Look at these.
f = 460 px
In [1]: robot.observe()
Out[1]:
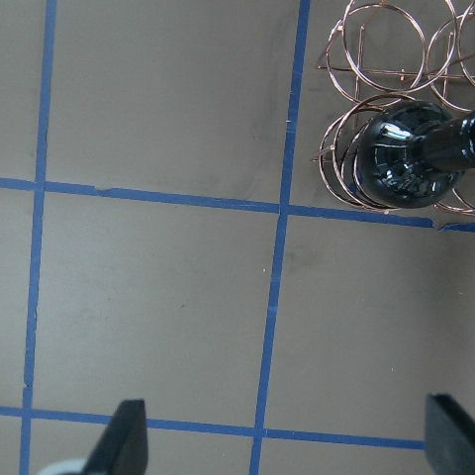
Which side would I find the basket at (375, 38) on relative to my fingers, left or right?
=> right
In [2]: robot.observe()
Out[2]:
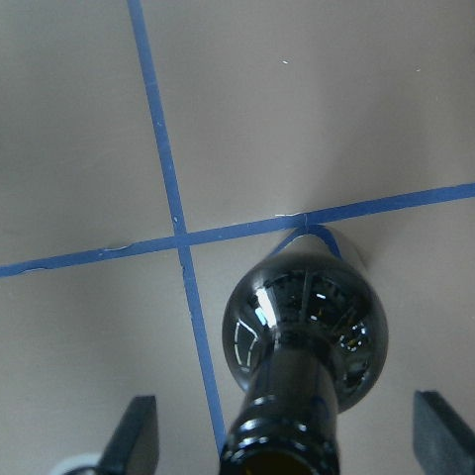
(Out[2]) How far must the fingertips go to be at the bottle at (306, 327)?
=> 2.9 cm
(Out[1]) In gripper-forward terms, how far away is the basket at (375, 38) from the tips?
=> 30.7 cm
